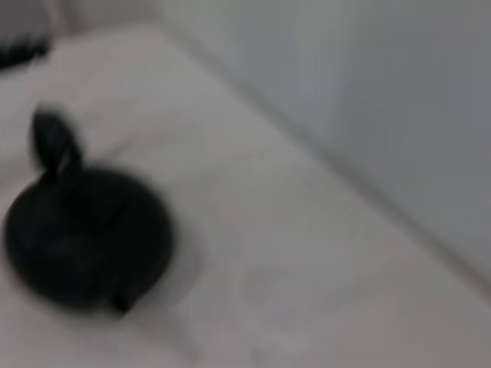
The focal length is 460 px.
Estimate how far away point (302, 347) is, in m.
0.32
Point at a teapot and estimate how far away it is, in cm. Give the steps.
Pixel: (85, 238)
Opposite edges: (27, 283), (117, 172)
Apparent size = √((117 - 27)² + (283 - 172)²) = 143 px
Physical size ≈ 9.5 cm
Depth = focal length × physical size / apparent size = 460 × 9.5 / 143 = 30.6 cm
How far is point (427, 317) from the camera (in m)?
0.34
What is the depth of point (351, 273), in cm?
36.3
